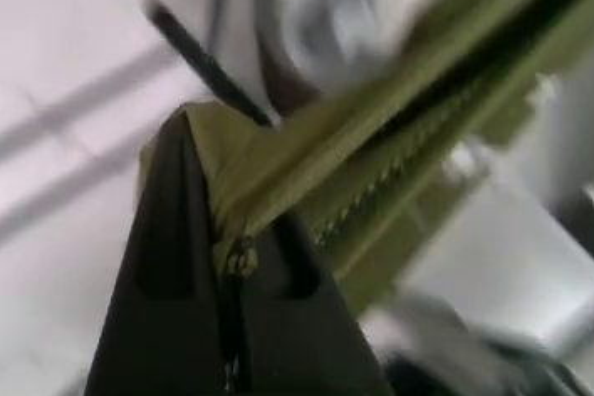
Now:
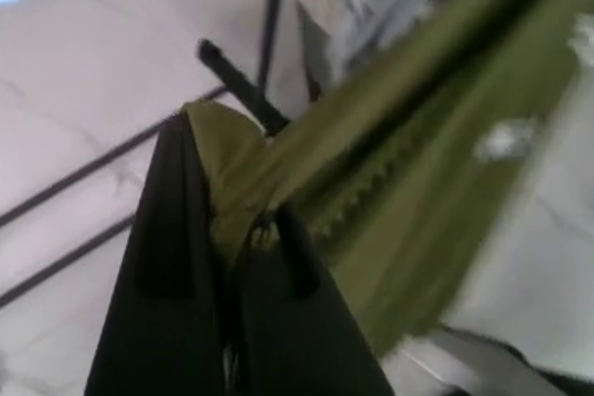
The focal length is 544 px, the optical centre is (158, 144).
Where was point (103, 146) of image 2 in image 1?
[44, 107]
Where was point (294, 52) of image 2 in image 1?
[245, 12]
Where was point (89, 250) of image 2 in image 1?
[33, 215]
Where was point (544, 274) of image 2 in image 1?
[482, 234]
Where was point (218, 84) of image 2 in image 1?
[168, 47]
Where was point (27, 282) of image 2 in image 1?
out of view
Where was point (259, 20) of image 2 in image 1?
out of view
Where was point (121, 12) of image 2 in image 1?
out of view
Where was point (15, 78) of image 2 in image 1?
out of view
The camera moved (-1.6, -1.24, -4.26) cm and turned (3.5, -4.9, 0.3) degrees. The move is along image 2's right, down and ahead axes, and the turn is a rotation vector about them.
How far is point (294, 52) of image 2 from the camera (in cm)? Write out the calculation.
Match in image 1: (245, 12)
Lens distortion: small
Without the rotation = (245, 12) rotated by (-3.5, 4.9, -0.3) degrees = (291, 44)
Shift in y = 44 - 52 = -8 px, too small to triangulate
Depth ≈ 121.4 cm
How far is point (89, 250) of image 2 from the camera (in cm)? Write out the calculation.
Match in image 1: (33, 215)
Lens distortion: small
Without the rotation = (33, 215) rotated by (-3.5, 4.9, -0.3) degrees = (81, 248)
Shift in x = 81 - 89 = -8 px, too small to triangulate
Depth ≈ 101.2 cm
